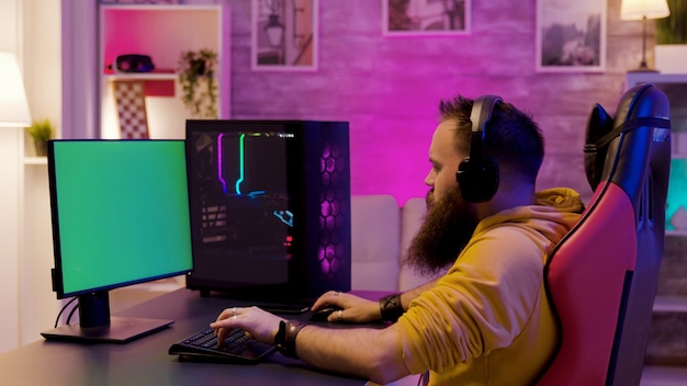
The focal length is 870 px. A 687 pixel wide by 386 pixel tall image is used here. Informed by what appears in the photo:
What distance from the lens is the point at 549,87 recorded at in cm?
439

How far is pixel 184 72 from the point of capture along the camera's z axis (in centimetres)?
438

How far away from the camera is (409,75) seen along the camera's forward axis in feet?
14.7

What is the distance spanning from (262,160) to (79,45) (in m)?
2.35

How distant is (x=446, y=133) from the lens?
6.17 ft

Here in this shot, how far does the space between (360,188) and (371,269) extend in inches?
40.3

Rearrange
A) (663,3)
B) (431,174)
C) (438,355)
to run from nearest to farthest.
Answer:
(438,355)
(431,174)
(663,3)

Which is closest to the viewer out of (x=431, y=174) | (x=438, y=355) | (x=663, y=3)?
(x=438, y=355)

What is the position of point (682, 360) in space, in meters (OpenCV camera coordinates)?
(1.66, 0.82, 4.29)

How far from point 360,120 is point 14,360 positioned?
9.73 ft

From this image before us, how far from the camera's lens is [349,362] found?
1.64 m

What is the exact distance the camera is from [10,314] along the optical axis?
14.1 ft

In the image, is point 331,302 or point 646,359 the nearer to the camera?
point 331,302

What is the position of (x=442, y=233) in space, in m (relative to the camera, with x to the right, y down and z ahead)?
(0.22, 0.09, 1.92)

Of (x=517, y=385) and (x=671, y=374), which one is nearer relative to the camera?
(x=517, y=385)

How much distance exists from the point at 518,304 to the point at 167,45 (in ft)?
11.4

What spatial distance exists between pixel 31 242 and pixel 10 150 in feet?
1.55

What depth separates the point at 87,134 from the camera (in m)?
4.51

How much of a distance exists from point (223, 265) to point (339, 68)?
2180 mm

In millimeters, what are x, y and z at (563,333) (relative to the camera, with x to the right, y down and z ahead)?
(392, 251, 1557)

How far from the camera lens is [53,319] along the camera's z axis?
4422 mm

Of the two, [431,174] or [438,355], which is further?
[431,174]

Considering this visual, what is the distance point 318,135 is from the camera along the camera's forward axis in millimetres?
2570
